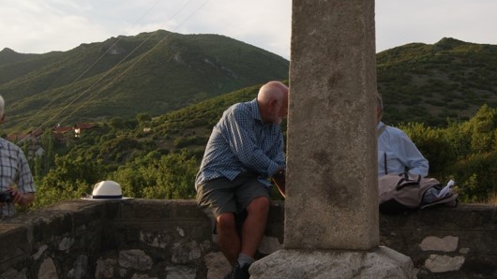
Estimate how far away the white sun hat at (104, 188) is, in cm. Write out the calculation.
Opposite edges: (90, 195), (123, 194)
Actual size ≈ 20.0 cm
Size in the image = √((123 - 90)² + (195 - 194)²) = 33 px
Focal length ≈ 780 px
Depth = focal length × actual size / size in the image = 780 × 20.0 / 33 = 472.7 cm
